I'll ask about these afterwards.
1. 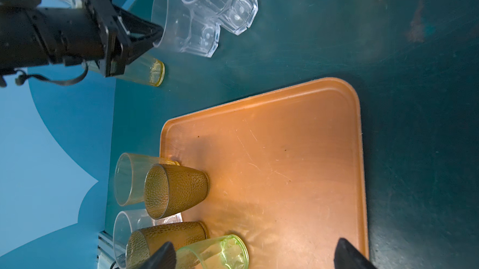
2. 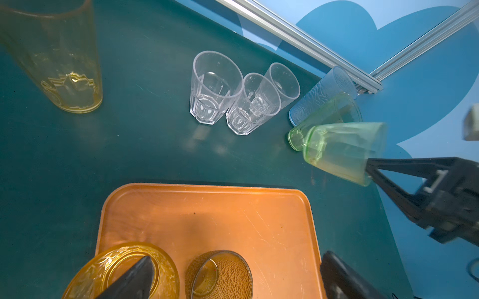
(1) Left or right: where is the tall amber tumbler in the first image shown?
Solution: left
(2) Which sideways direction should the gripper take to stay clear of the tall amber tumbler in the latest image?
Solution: right
